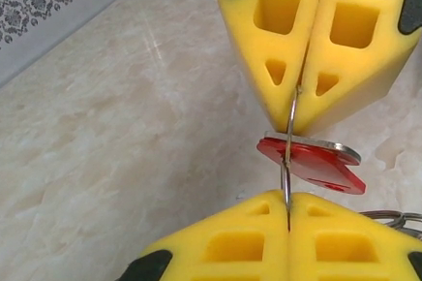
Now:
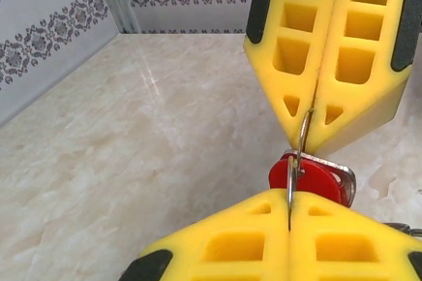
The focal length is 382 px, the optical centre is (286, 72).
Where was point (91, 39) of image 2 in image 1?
[92, 0]
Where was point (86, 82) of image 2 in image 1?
[87, 44]
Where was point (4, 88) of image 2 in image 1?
[4, 47]
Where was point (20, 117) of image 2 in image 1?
[21, 77]
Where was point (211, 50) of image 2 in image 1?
[215, 15]
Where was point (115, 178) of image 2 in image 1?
[117, 141]
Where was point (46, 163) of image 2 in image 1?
[47, 124]
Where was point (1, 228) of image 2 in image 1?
[2, 186]
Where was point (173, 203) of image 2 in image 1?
[175, 168]
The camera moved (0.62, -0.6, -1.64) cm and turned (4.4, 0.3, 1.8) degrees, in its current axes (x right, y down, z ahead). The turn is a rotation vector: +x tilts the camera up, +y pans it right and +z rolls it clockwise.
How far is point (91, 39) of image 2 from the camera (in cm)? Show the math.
In image 1: (92, 0)
Lens distortion: small
Without the rotation = (92, 0) rotated by (-4.4, -0.3, -1.8) degrees = (90, 36)
Disparity in y = 36 - 39 = -3 px, too small to triangulate
Depth ~ 87.3 cm
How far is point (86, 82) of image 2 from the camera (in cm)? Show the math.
In image 1: (87, 44)
Lens distortion: small
Without the rotation = (87, 44) rotated by (-4.4, -0.3, -1.8) degrees = (85, 80)
Disparity in y = 80 - 82 = -2 px, too small to triangulate
Depth ~ 72.6 cm
